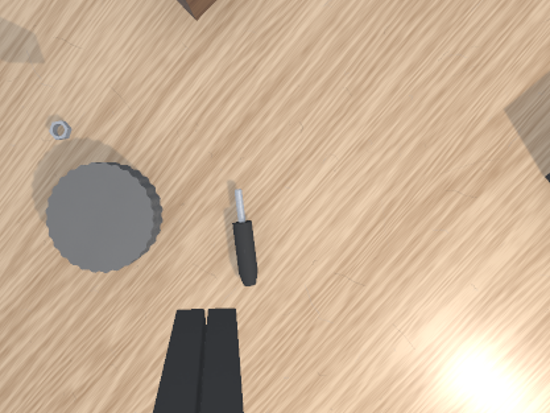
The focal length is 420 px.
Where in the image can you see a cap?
(103,217)

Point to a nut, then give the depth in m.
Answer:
(56, 127), 0.224 m

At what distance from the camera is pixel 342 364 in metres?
0.241

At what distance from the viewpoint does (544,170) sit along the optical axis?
0.231 metres

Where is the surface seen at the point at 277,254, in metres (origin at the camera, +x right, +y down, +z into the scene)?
(0.001, 0.026, 0.234)

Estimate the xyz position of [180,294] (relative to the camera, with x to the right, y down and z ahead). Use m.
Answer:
(-0.054, 0.050, 0.236)

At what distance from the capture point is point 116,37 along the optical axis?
0.222 metres

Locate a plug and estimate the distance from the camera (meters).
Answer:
(244,244), 0.223 meters

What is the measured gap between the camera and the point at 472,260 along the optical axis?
0.236m

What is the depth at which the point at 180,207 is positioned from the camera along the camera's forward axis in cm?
23.1

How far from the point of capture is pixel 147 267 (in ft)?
0.769

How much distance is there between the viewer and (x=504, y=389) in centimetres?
24.3

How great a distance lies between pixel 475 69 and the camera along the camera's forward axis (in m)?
0.226

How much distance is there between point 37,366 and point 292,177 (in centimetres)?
18.5
